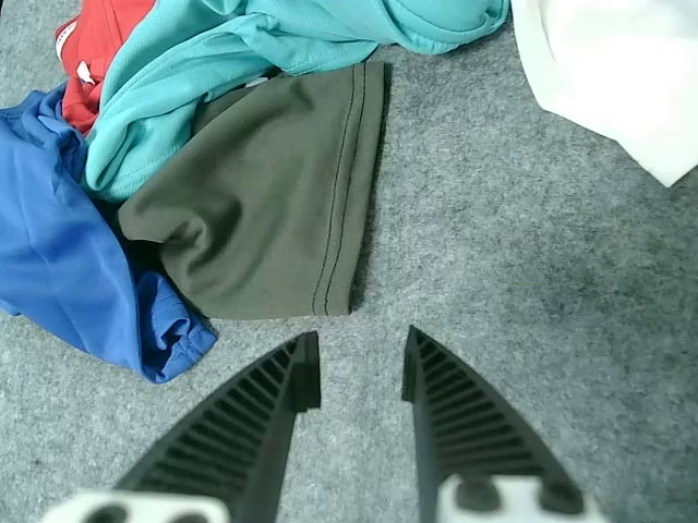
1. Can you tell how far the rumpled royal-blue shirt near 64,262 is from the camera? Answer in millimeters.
279 mm
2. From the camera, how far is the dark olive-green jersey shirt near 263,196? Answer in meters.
0.283 m
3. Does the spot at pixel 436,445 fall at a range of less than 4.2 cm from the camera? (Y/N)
N
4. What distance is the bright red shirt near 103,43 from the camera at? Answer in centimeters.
33.8 cm
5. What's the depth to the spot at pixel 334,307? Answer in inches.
9.8 in
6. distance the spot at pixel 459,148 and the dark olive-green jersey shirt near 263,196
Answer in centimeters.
11.2 cm
